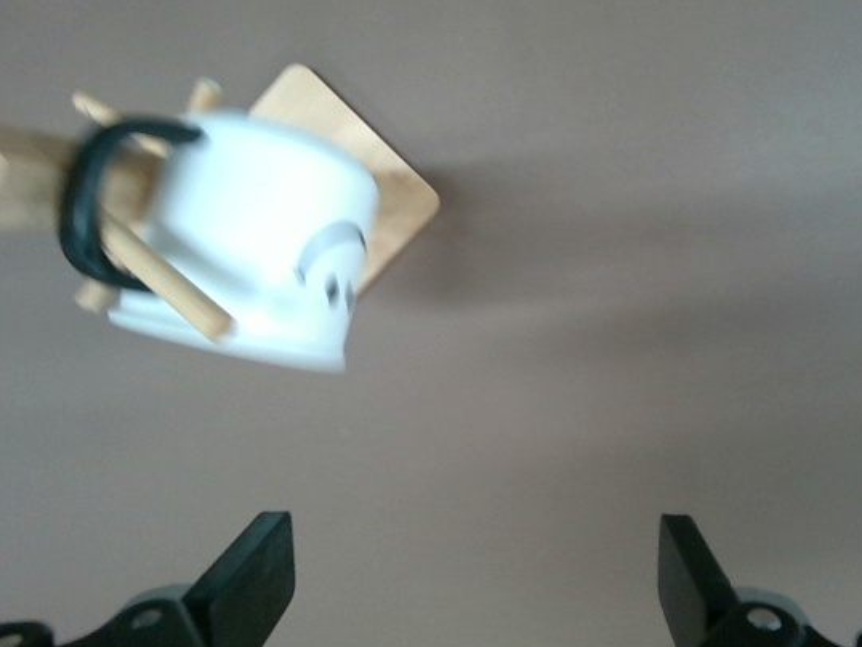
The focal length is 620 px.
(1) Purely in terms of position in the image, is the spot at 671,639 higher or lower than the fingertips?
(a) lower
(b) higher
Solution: a
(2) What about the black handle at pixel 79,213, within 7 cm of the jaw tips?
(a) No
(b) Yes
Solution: a
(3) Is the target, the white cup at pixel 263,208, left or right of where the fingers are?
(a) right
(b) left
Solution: b
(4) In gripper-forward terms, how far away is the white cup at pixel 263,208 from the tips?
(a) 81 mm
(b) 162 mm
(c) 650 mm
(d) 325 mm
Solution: a
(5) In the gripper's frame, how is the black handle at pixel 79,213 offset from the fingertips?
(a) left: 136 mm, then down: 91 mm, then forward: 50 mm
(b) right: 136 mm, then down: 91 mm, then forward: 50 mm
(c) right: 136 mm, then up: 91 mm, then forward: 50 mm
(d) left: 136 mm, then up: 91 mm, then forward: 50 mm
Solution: d
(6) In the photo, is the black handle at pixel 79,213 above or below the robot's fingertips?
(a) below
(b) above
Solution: b
